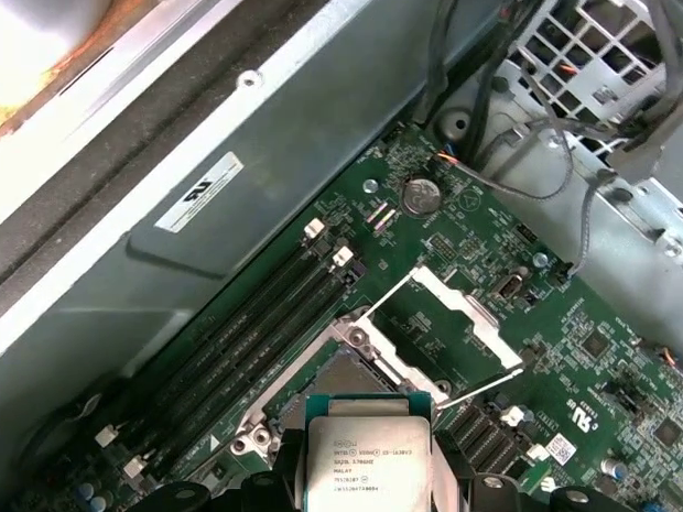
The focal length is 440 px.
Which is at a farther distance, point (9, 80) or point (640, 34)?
point (9, 80)

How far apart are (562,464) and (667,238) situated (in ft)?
0.470

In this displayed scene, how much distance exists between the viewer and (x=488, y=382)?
225 millimetres

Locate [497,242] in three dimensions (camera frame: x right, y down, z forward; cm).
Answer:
(8.5, -0.7, 23.9)

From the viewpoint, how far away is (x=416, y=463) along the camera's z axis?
142 millimetres

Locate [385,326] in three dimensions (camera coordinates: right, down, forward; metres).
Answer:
(0.023, 0.038, 0.232)

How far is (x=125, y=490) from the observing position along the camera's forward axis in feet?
0.717

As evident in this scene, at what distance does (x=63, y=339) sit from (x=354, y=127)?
0.479 feet

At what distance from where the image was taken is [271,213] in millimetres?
205

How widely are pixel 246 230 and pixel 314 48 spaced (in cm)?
11.4

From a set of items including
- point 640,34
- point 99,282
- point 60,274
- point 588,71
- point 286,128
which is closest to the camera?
point 60,274

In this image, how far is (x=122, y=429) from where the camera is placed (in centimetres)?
21.4

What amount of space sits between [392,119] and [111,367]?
193mm

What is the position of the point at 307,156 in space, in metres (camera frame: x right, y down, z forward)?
(-0.014, -0.041, 0.183)

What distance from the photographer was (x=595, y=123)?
9.22 inches

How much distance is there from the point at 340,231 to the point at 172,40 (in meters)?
0.162

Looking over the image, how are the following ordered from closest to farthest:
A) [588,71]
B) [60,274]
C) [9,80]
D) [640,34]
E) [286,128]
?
[60,274] < [286,128] < [640,34] < [588,71] < [9,80]

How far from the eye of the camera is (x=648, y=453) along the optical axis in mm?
226

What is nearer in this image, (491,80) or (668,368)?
(668,368)

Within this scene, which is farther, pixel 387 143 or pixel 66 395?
pixel 387 143

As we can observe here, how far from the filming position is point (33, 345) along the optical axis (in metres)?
0.124

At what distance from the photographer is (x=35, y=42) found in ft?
0.793

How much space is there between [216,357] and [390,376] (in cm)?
9.0
